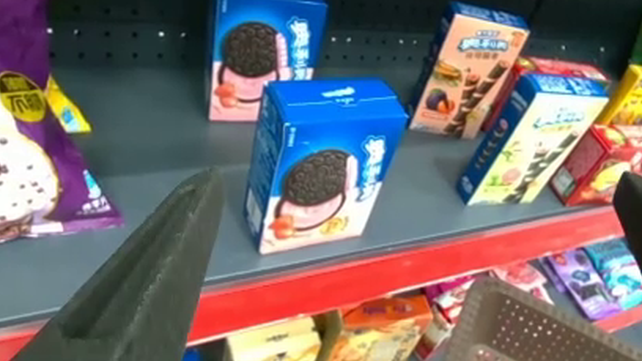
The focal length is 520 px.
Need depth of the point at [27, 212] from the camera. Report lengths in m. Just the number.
0.384

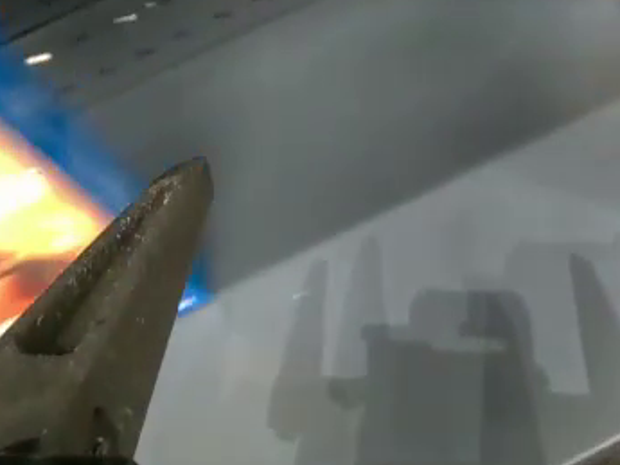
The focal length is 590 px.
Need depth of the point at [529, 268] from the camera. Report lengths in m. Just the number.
0.234

